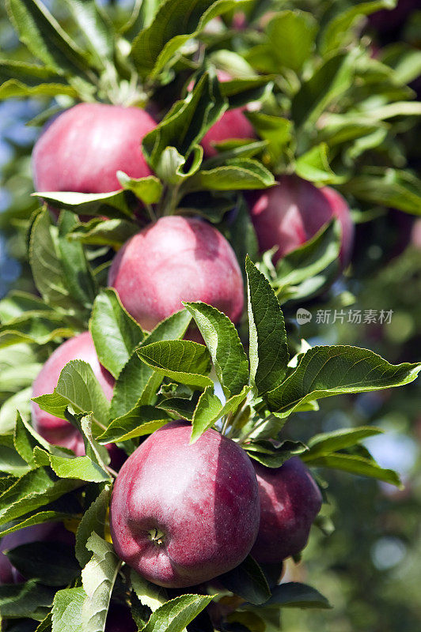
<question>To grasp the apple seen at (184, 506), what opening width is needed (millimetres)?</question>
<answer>roughly 73 mm</answer>
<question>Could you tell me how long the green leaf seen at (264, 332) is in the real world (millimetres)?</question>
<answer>roughly 70 mm</answer>
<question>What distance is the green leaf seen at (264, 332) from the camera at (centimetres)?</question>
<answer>roughly 49.1 cm</answer>
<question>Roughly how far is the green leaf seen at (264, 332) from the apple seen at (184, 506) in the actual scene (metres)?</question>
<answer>roughly 0.099 m</answer>
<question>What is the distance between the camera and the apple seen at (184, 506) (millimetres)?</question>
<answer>roughly 455 mm</answer>
